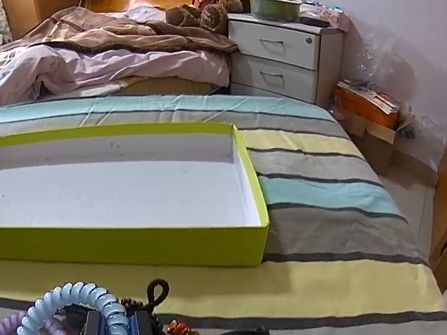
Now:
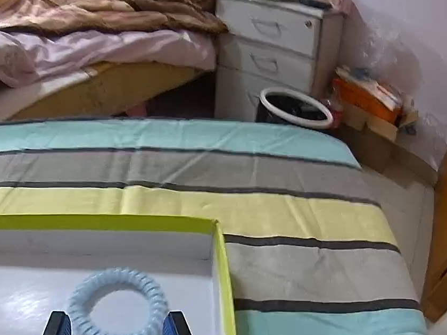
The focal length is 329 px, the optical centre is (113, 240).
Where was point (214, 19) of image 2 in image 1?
[227, 41]
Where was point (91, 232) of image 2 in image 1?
[154, 135]
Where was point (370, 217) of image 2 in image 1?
[341, 143]
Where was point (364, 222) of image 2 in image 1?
[337, 145]
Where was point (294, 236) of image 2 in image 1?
[285, 148]
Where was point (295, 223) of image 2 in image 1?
[287, 143]
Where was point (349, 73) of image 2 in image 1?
[349, 85]
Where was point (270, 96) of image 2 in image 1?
hidden
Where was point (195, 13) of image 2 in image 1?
[210, 35]
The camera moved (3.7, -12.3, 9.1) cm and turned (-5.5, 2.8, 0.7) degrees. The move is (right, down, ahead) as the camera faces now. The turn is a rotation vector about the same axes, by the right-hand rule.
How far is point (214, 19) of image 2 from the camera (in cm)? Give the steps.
In image 1: (227, 41)
Lens distortion: too large to triangulate
Depth ~ 93.4 cm
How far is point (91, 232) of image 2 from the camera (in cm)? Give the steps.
In image 1: (154, 135)
Lens distortion: small
Without the rotation = (154, 135) rotated by (5.5, -2.8, -0.7) degrees = (137, 99)
Parallax in y = 99 - 232 = -133 px
Pixels from centre = 99 - 240 = -141 px
Depth = (focal length * move down - pixels from centre * move ahead) / parallax = (329 * (-12.3) - (-141) * 9.1) / (-133) = (-4046.7 - (-1283.1)) / (-133) = -2763.6 / (-133) = 20.8 cm
